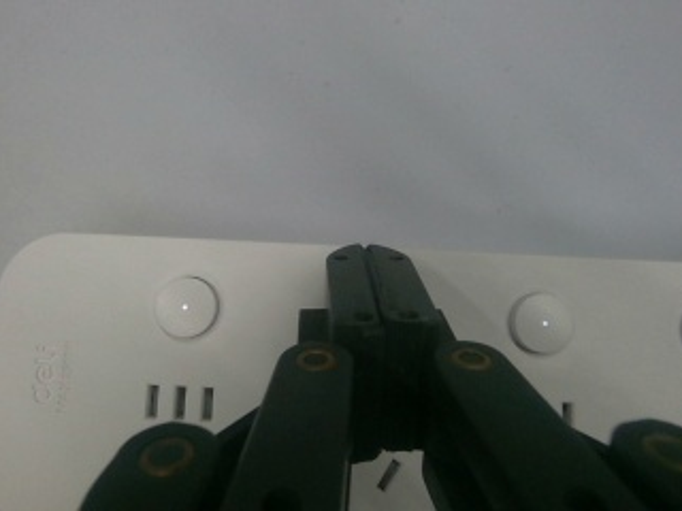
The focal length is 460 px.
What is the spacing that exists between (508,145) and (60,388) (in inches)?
5.66

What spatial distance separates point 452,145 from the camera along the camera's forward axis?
0.150m

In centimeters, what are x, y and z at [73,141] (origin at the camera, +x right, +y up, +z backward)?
(-8.5, 3.6, -14.1)

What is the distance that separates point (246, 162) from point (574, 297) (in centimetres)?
9.9

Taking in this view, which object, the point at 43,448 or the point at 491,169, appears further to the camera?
the point at 491,169

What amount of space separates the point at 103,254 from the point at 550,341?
4.24 inches

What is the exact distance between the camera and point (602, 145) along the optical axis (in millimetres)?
154

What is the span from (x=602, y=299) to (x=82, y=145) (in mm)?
153

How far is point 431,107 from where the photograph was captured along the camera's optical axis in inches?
5.94

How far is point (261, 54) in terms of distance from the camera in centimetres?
14.9

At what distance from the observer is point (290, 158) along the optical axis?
0.478 feet

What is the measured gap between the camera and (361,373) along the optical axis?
7.4cm

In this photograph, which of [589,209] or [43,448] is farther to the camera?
[589,209]

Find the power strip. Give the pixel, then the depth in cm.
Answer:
[265, 318], 10.8 cm

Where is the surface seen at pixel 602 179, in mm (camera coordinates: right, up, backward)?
(83, 24, -153)

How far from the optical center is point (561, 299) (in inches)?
4.46

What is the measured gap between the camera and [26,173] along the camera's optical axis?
0.139 m
